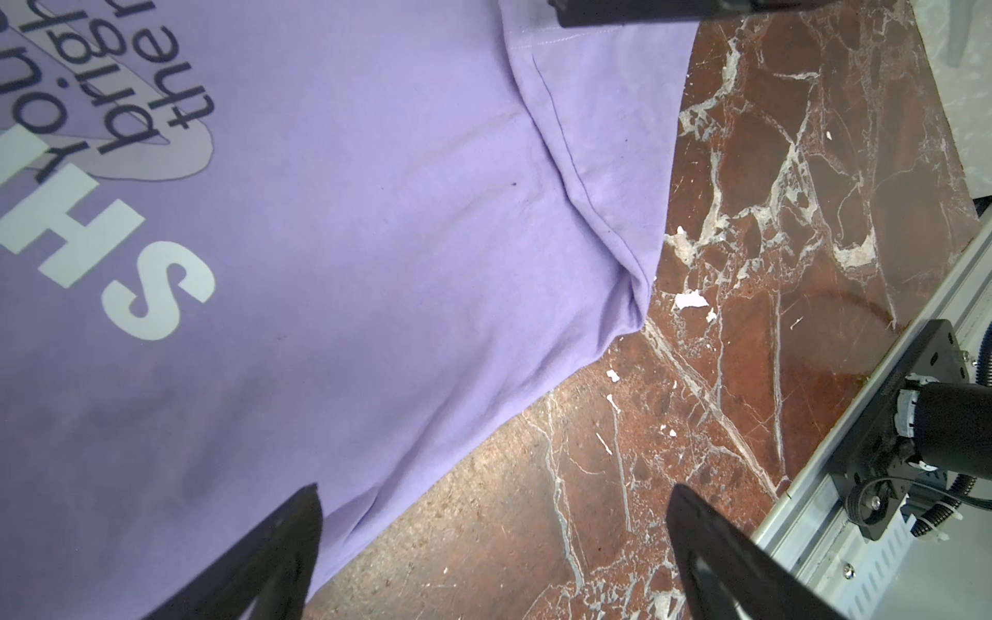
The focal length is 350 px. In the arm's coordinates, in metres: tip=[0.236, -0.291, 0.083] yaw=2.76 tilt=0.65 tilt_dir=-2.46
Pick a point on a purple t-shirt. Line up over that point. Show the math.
Purple t-shirt: at (332, 210)
Where the gripper would land: (436, 439)
Offset right in the image ≈ -0.048 m
Offset up in the image ≈ 0.096 m
Image right, in the arm's axes = (cos(yaw), sin(yaw)) = (cos(2.76), sin(2.76)) = (-0.928, 0.372)
Image up, in the arm's axes = (-sin(yaw), cos(yaw)) = (-0.372, -0.928)
Move = offset right × image right + offset up × image up = -0.048 × (-0.928, 0.372) + 0.096 × (-0.372, -0.928) = (0.009, -0.107) m
Goal = tip + move = (0.236, -0.291) + (0.009, -0.107) = (0.245, -0.398) m
Distance to move = √(0.009² + (-0.107)²) = 0.107 m
Lined up already (within 0.02 m)? 0.107 ≥ 0.02, so no
